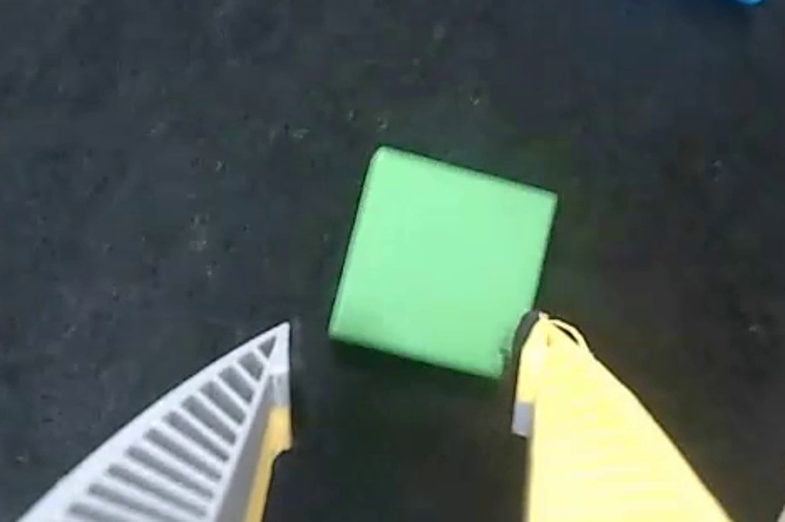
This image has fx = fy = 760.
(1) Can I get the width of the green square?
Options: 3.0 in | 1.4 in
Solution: 1.4 in
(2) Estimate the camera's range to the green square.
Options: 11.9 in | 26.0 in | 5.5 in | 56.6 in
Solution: 5.5 in
